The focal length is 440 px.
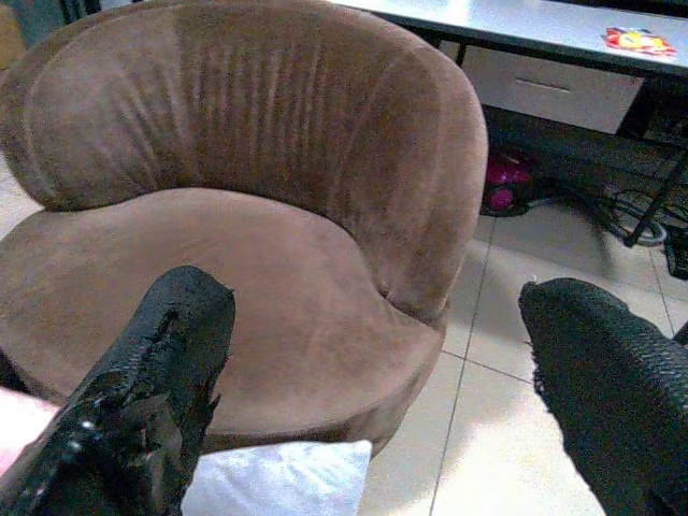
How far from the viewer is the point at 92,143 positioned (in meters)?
0.796

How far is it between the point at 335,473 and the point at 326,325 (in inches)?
8.40

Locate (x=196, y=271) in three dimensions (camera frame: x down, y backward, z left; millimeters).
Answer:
(3, -91, 31)

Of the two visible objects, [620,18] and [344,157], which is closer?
[344,157]

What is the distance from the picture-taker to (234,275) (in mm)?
691

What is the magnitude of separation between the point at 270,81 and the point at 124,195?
1.215ft

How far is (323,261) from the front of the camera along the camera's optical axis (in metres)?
0.765

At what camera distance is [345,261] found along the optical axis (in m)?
0.781

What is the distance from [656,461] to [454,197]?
0.570m

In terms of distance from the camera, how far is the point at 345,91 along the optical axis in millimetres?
788

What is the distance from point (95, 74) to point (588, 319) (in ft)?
3.009

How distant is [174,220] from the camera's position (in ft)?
2.623

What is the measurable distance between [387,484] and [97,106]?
2.932ft

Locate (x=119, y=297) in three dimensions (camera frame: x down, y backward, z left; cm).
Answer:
(6.2, -63.3, 32.8)

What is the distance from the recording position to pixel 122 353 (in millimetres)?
65

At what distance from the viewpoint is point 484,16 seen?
37.07 inches

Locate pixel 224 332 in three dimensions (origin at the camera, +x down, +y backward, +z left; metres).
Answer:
(0.017, -0.093, 0.026)

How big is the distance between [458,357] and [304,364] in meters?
0.634

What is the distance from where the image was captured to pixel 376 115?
2.471 feet

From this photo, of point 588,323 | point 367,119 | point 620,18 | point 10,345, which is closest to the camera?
point 588,323

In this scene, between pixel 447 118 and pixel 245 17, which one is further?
pixel 245 17

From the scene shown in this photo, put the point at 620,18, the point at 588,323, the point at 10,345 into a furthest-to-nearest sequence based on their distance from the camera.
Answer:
the point at 620,18 → the point at 10,345 → the point at 588,323

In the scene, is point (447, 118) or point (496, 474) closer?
point (447, 118)
